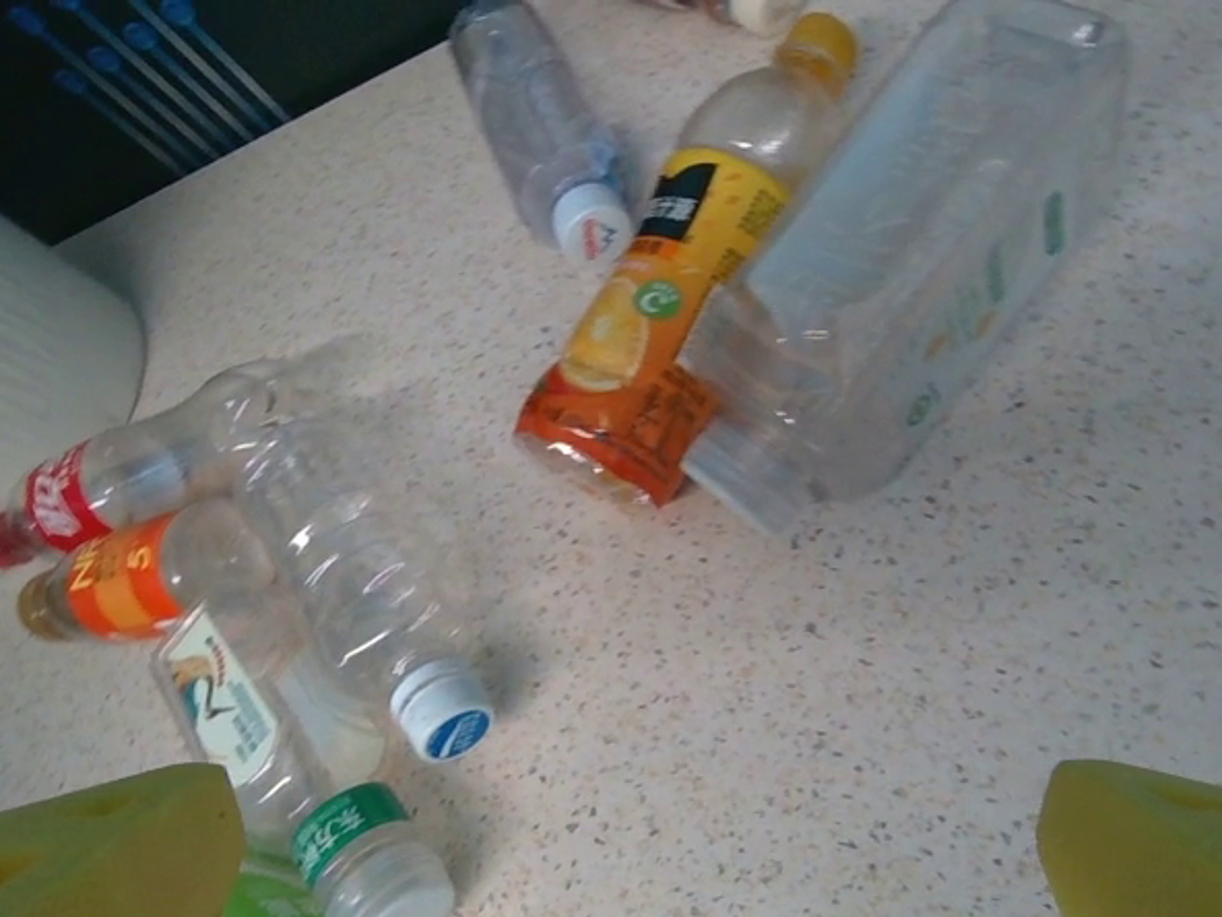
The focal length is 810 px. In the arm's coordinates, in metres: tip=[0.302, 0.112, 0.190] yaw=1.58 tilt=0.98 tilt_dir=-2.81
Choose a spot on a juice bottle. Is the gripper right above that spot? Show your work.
Juice bottle: at (673, 290)
Spot straight below the gripper: (900, 853)
Gap right in the picture: about -0.038 m
Gap up in the picture: about 0.179 m
Picture right, in the arm's axes = (cos(yaw), sin(yaw)) = (cos(1.58), sin(1.58)) = (-0.009, 1.000)
Picture up, in the arm's axes = (-sin(yaw), cos(yaw)) = (-1.000, -0.009)
Move = gap right * picture right + gap up * picture up = -0.038 * (-0.009, 1.000) + 0.179 * (-1.000, -0.009) = (-0.179, -0.040) m
New position = tip + move = (0.302, 0.112) + (-0.179, -0.040) = (0.123, 0.072) m
Distance to move = sqrt((-0.179)^2 + (-0.040)^2) = 0.183 m
Lined up (within 0.02 m)? 0.183 >= 0.02, so no
